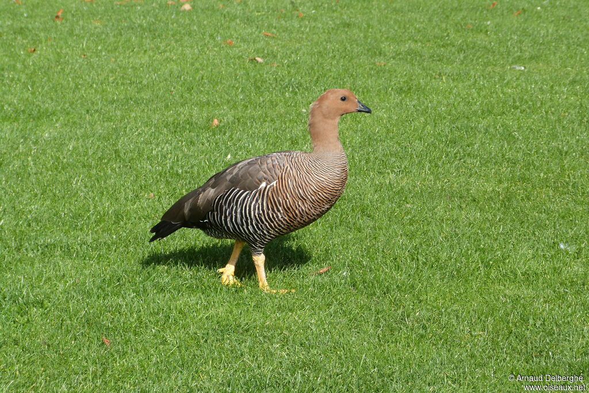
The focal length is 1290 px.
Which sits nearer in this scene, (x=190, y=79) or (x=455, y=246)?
(x=455, y=246)

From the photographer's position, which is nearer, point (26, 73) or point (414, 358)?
point (414, 358)

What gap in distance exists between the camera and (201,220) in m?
11.7

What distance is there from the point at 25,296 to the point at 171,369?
185 cm

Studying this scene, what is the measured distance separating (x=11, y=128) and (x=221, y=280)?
7.22 meters

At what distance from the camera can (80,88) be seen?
830 inches

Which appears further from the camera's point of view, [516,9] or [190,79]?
[516,9]

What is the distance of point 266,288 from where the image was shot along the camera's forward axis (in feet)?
38.4

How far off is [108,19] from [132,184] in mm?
12791

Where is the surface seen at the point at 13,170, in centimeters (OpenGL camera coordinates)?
(-339, 31, -1556)

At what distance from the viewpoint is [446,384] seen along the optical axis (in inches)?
363

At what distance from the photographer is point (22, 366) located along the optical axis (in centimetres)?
934

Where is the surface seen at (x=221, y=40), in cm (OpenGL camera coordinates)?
(-144, 310, -2562)

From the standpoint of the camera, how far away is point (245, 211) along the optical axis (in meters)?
11.1

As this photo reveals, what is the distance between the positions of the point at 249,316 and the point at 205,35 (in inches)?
623

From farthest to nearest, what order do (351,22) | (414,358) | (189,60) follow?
(351,22), (189,60), (414,358)

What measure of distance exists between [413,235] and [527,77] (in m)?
10.0

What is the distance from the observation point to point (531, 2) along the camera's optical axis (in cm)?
3200

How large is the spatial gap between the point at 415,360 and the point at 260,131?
907cm

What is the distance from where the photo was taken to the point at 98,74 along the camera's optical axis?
22.2 m

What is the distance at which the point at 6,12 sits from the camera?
28.2 metres

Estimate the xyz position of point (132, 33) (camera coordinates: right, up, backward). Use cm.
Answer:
(-323, 327, -2580)

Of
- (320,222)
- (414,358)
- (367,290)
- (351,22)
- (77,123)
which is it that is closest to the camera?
(414,358)
